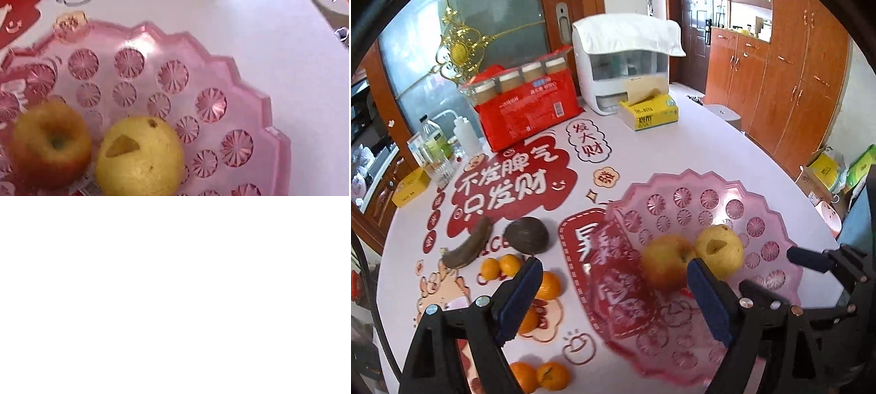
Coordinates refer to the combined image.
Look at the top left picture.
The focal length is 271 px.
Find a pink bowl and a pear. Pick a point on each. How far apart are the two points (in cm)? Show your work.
Pink bowl: at (249, 115), depth ≈ 19.1 cm
Pear: at (141, 170), depth ≈ 17.3 cm
Gap across the image ≈ 9.1 cm
Depth gap = 19.1 - 17.3 = 1.8 cm
Distance = √(gap across the image² + depth gap²) = √(9.1² + 1.8²) = 9.3 cm
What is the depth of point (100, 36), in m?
0.235
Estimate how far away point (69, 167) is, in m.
0.195
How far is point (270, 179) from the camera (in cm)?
16.5
